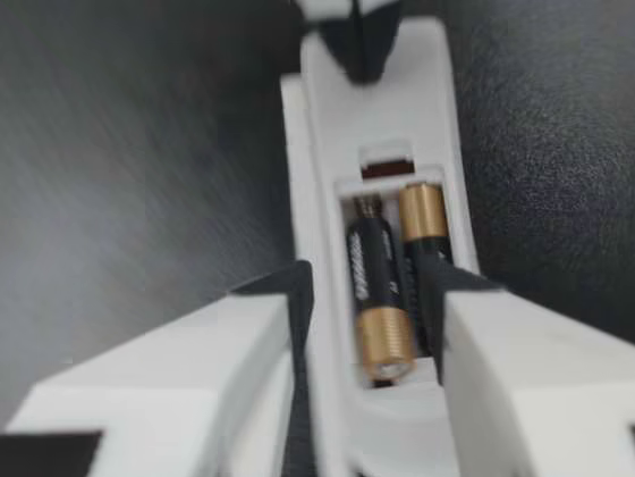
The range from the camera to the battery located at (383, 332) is 0.200 m.
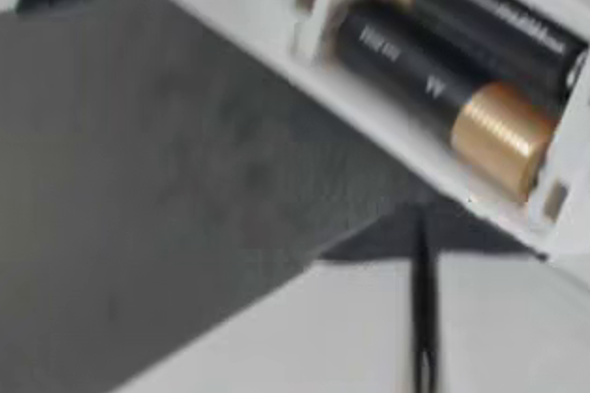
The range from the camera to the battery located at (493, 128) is 0.184 m.
